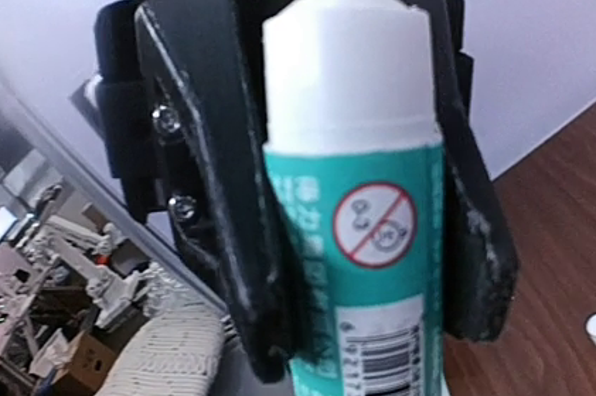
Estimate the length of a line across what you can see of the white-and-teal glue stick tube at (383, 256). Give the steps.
Real size ≈ 1.8 cm
Opposite edges: (300, 259), (440, 254)
Size in pixels = √((440 − 300)² + (259 − 254)²) = 140 px
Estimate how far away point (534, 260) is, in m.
0.507
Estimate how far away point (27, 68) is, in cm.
54.3
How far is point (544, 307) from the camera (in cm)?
45.4
